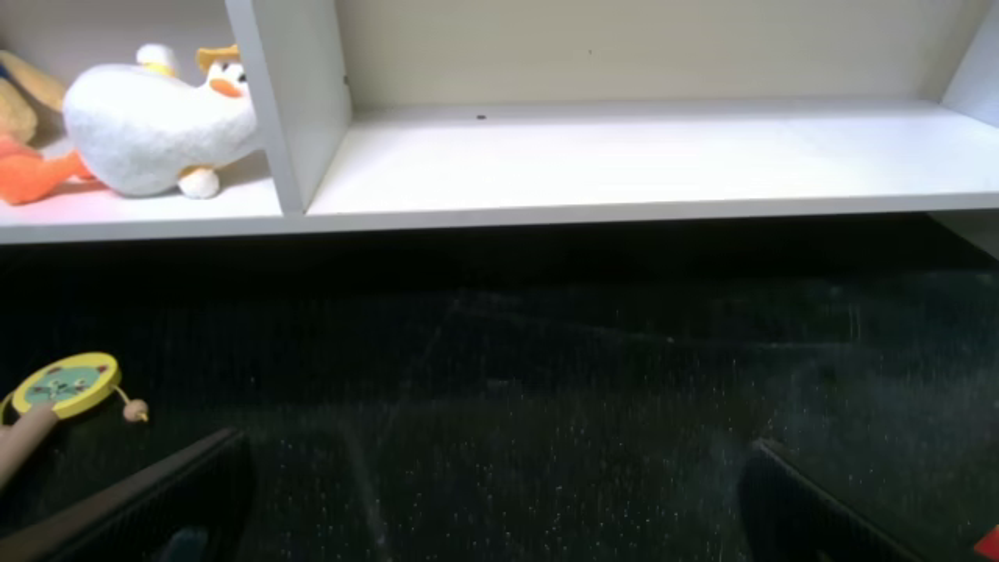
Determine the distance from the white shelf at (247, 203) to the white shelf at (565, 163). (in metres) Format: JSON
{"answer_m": 0.204}
